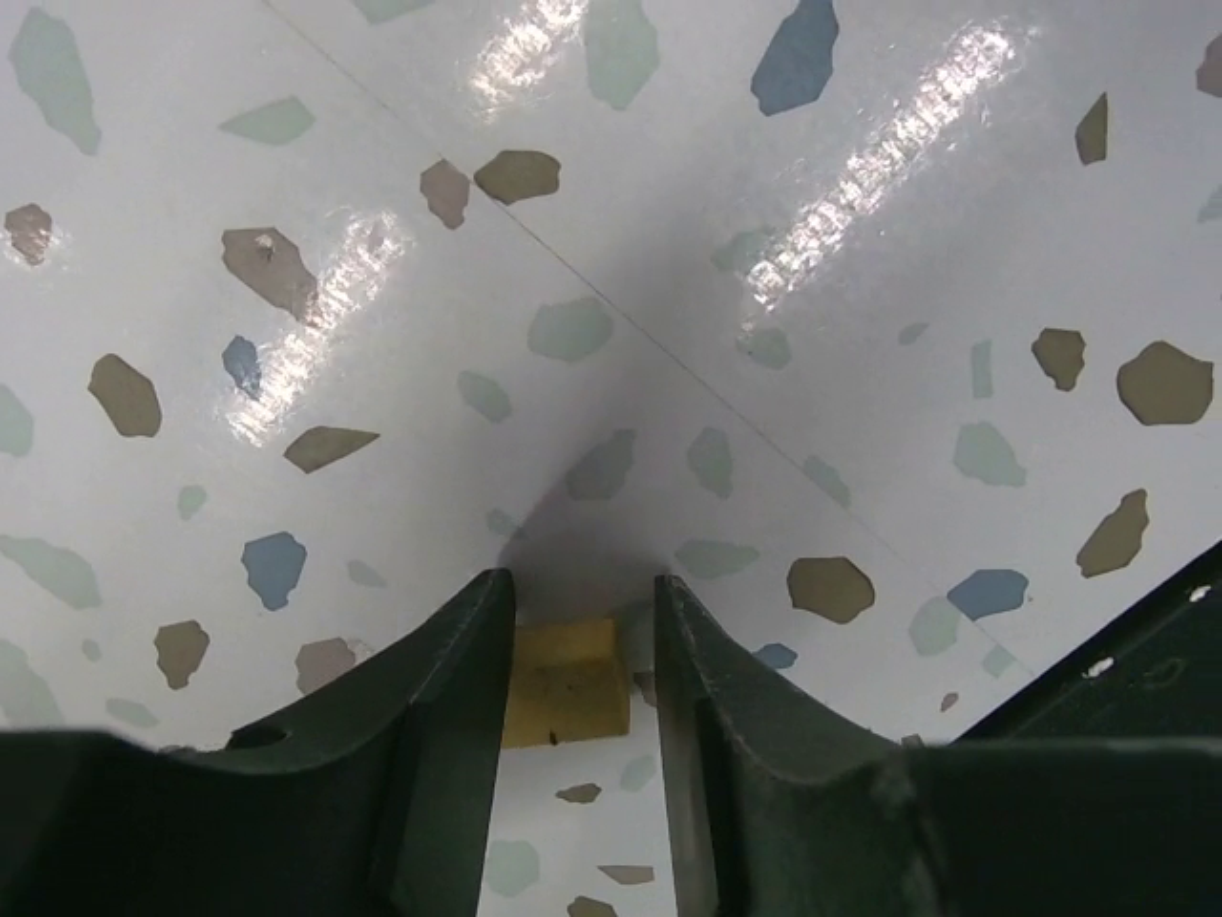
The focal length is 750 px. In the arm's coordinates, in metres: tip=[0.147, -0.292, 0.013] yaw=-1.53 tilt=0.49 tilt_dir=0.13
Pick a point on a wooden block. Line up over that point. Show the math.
Wooden block: pixel (569, 679)
Where the gripper would land: (583, 580)
Offset right in the picture ≈ -0.002 m
Offset up in the picture ≈ -0.014 m
Picture right, in the arm's axes = (cos(yaw), sin(yaw)) = (cos(-1.53), sin(-1.53)) = (0.041, -0.999)
Picture up, in the arm's axes = (-sin(yaw), cos(yaw)) = (0.999, 0.041)
Move = offset right × picture right + offset up × picture up = -0.002 × (0.041, -0.999) + (-0.014) × (0.999, 0.041) = (-0.014, 0.001) m
Goal = tip + move = (0.147, -0.292) + (-0.014, 0.001) = (0.133, -0.291) m
Distance to move = √((-0.014)² + 0.001²) = 0.014 m
Lined up to begin with (within 0.02 m)? 0.014 < 0.02, so yes
